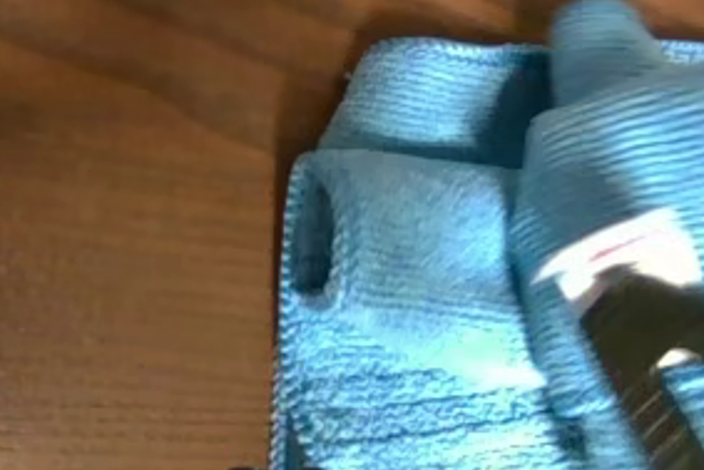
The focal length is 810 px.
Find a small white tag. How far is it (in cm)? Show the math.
Location: (643, 244)
Edge pixels: (536, 280), (693, 243)
Size in pixels = sqrt((693 - 536)^2 + (280 - 243)^2) = 161 px
Real size: about 2.8 cm
Distance = focal length * real size / size in pixels = 810 * 2.8 / 161 = 14.1 cm
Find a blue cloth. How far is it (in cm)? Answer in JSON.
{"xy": [409, 272], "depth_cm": 15.8}
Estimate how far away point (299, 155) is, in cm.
18.0
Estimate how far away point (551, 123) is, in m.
0.154
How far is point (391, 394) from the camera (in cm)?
17.9
